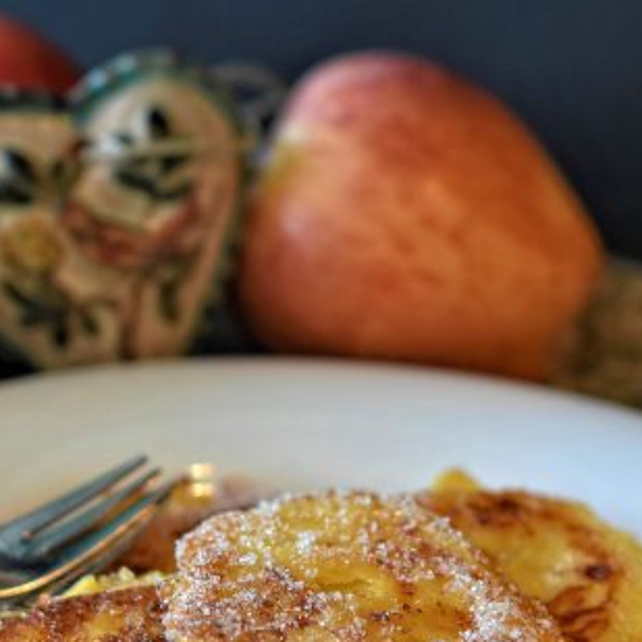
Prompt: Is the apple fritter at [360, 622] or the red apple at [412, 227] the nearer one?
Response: The apple fritter

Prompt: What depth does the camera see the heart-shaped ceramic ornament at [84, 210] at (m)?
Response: About 0.457 m

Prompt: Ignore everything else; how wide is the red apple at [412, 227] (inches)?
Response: About 3.0 in

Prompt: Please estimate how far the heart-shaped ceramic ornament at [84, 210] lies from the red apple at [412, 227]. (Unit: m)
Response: About 0.073 m

